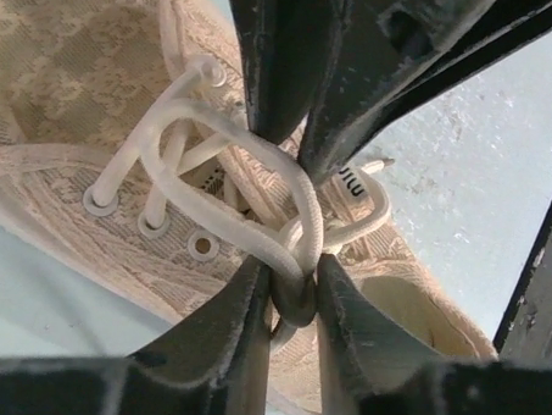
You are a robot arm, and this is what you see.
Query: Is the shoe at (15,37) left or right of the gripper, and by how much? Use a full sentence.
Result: The arm's lateral step to align the jaws with the shoe at (15,37) is 7.3 cm to the left.
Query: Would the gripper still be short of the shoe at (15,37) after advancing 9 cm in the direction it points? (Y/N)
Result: N
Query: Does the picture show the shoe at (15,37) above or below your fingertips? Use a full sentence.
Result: In the picture, the shoe at (15,37) is above the fingertips.
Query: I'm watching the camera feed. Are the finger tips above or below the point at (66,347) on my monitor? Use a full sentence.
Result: The finger tips appear above the point at (66,347) in the camera image.
